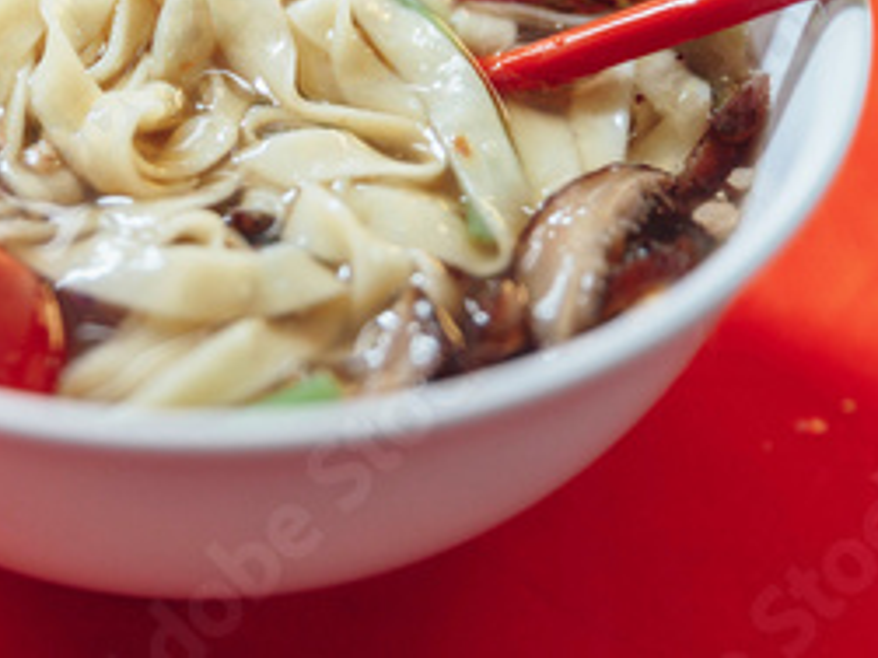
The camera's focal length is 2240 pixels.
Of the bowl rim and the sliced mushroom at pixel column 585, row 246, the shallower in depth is the bowl rim.
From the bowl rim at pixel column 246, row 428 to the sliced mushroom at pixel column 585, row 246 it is seven centimetres.
